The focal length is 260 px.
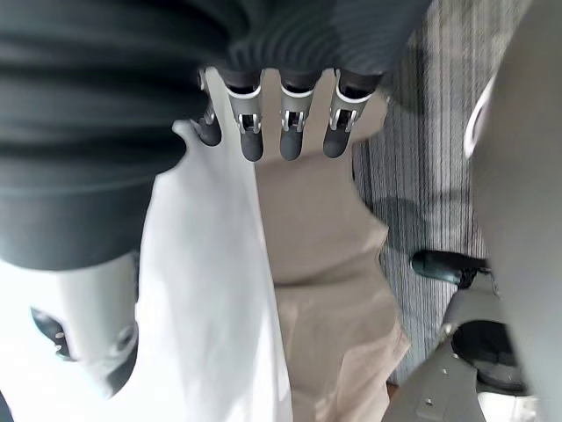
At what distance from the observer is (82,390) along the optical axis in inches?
2.84

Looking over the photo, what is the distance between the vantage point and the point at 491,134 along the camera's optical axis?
0.12 metres

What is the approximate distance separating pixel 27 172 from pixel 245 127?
12.1 cm

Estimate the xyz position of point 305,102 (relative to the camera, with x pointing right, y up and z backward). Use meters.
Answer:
(0.017, 0.065, -0.145)

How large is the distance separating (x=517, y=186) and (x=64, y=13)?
0.486ft

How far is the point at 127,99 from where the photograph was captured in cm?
4.9

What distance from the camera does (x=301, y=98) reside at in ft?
0.46

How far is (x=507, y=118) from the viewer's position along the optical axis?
11.1cm

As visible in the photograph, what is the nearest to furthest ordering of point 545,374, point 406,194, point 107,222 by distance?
point 107,222 < point 545,374 < point 406,194

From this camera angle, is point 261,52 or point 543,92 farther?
point 543,92

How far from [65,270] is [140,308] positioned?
13.8 centimetres

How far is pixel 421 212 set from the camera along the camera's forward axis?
796 millimetres

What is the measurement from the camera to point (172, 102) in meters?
0.06

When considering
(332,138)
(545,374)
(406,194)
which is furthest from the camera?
(406,194)

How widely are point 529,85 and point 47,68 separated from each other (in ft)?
0.50

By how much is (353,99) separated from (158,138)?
0.09m

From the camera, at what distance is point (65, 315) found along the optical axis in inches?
2.51

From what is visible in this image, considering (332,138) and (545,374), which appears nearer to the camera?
(545,374)

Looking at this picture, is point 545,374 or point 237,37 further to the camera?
point 545,374

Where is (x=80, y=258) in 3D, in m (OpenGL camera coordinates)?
(-0.044, -0.009, -0.060)

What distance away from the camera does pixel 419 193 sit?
0.78 metres

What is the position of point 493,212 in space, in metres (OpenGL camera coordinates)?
(0.098, 0.004, -0.118)
